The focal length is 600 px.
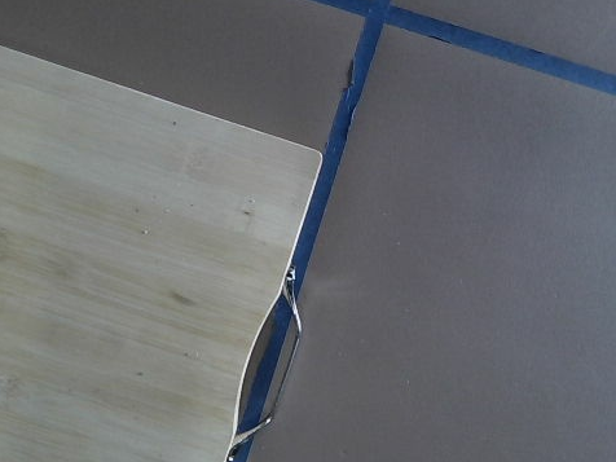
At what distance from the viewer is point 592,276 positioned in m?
0.339

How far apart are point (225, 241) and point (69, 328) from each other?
0.099 m

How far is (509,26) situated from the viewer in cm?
33.6

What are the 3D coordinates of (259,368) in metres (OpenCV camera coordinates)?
(-0.028, 0.079, 0.339)

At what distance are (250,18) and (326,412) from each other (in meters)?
0.226

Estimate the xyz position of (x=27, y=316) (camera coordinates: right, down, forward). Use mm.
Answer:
(-155, 47, 330)

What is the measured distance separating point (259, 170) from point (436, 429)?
17.9 cm

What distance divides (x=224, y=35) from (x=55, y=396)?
0.728 feet

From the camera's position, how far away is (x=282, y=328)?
1.112 ft

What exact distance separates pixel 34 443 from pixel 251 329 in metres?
0.138

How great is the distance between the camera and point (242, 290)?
32.9cm

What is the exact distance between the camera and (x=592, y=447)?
1.120ft

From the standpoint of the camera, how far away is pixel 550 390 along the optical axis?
34.1 centimetres

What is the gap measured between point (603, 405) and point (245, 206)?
0.235 metres

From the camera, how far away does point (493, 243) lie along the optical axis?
0.339 m

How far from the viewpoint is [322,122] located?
0.337 metres

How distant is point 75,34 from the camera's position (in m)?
0.337

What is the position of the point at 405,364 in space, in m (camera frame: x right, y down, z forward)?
(0.056, 0.077, 0.341)
